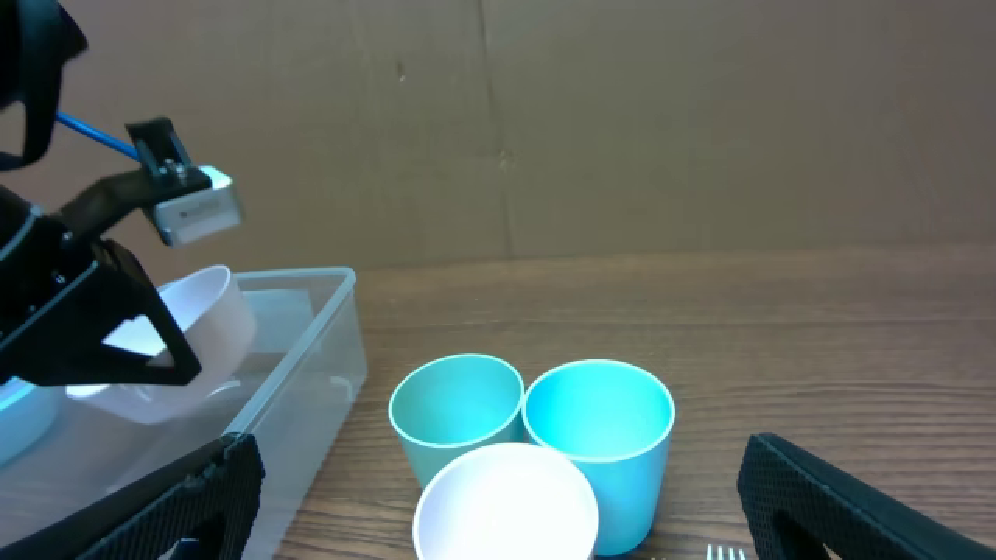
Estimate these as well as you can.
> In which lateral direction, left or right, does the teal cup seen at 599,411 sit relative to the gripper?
right
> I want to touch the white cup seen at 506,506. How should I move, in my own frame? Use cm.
0.5 cm to the right, 11.3 cm down, 8.9 cm forward
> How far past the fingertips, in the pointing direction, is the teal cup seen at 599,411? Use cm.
~16.5 cm
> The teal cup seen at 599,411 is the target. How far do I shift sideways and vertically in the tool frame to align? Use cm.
6.1 cm to the right, 12.3 cm down
